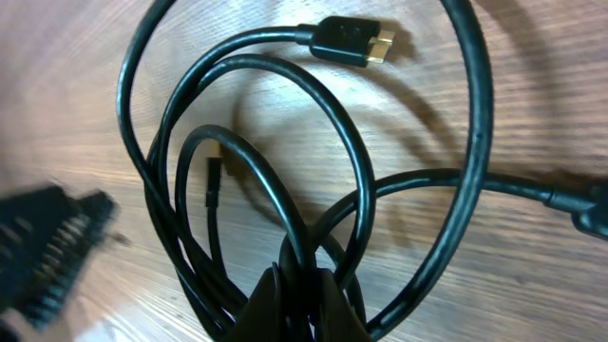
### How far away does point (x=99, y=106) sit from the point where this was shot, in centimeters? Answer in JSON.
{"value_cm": 25.8}

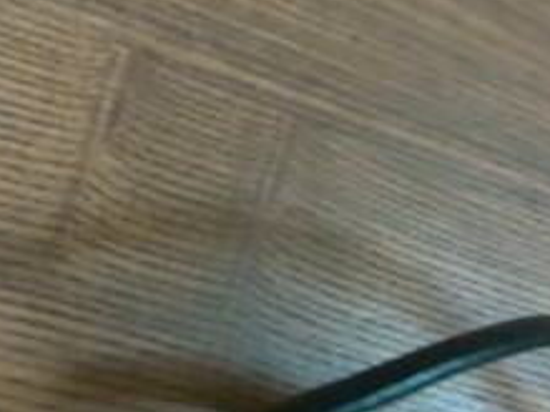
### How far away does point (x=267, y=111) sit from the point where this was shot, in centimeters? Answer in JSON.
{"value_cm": 16.2}

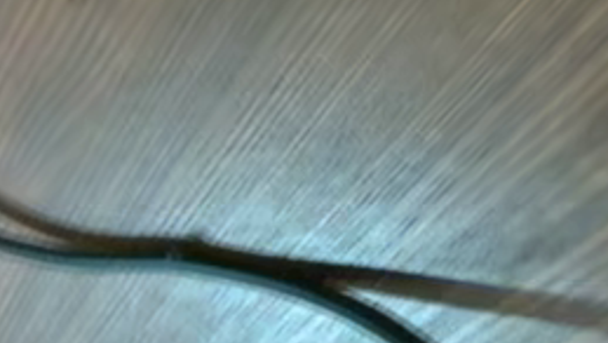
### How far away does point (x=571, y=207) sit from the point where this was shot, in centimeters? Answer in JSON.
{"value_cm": 13.3}

